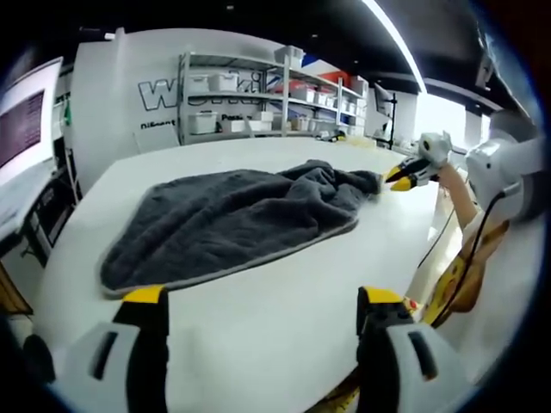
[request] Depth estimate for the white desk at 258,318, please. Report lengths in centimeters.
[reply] About 14.1 centimeters
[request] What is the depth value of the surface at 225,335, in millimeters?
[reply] About 122 millimeters
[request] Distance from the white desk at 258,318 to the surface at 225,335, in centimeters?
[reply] About 3.4 centimeters
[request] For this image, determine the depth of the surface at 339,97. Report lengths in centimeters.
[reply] About 349.6 centimeters
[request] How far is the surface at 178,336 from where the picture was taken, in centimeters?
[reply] About 11.1 centimeters
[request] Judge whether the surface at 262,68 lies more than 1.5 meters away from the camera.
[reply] Yep
